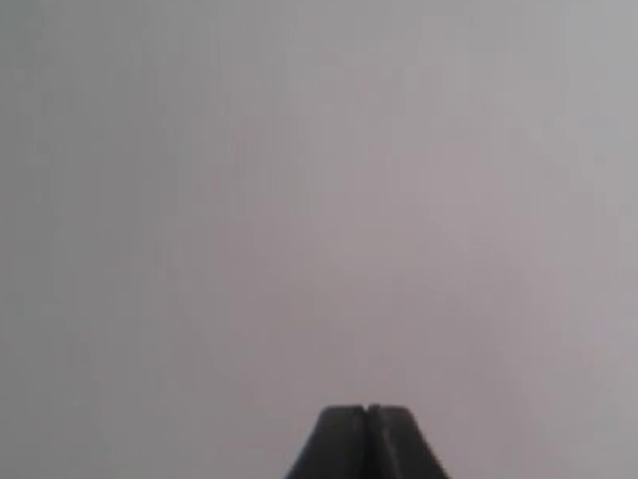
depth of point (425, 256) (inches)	27.0
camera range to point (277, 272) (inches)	26.8
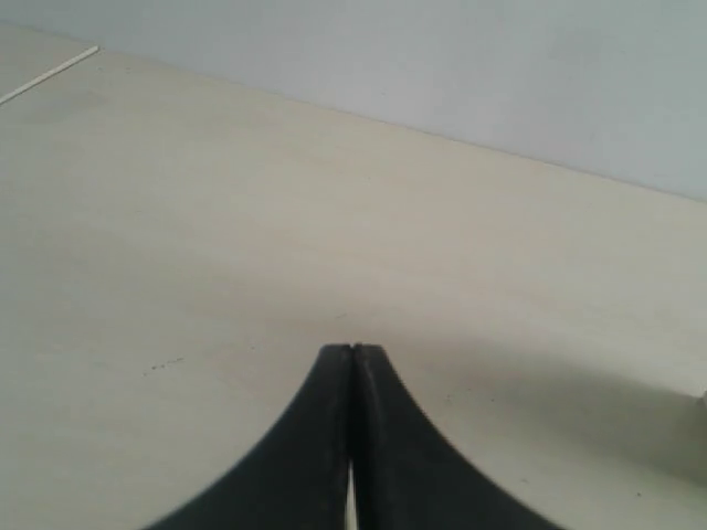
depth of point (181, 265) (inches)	15.3
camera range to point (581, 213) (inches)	22.8
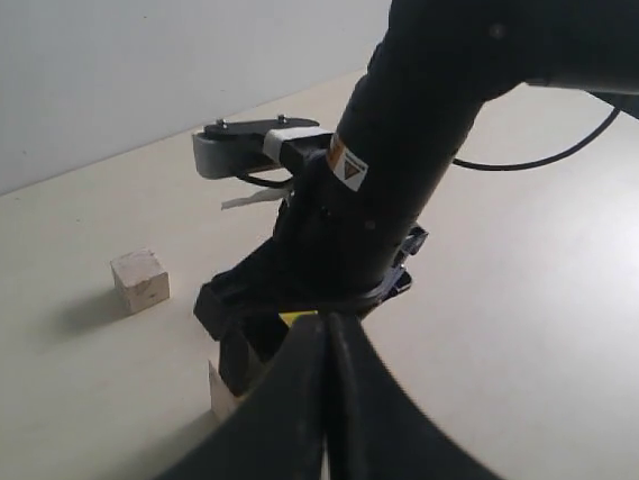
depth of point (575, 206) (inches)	27.9
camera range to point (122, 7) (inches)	22.6
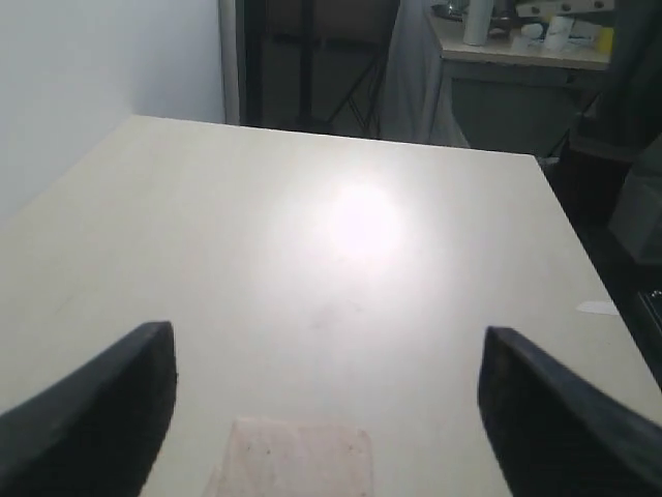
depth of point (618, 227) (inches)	80.5
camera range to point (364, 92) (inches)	111.4
